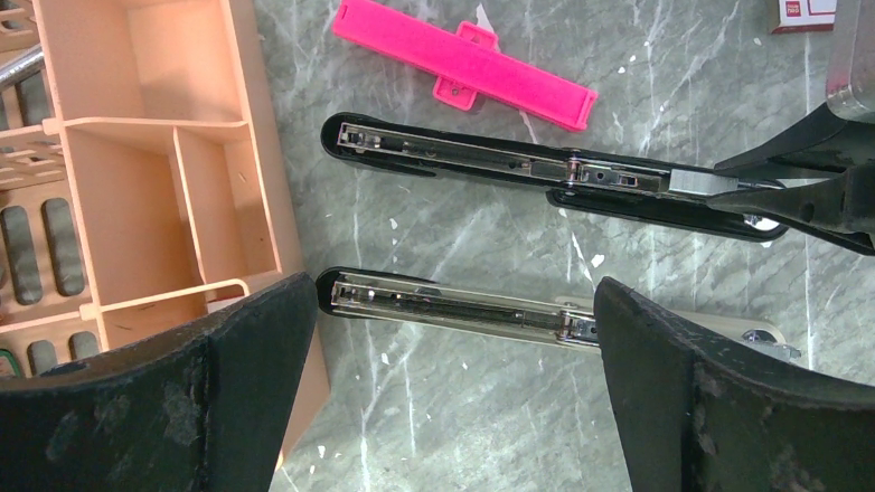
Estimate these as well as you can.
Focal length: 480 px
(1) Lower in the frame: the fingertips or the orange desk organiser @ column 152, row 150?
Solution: The fingertips.
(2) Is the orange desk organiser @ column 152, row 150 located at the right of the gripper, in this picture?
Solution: Nope.
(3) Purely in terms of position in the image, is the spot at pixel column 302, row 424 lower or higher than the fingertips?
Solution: Lower.
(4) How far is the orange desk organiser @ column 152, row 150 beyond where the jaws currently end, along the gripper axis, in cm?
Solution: 11.2 cm.
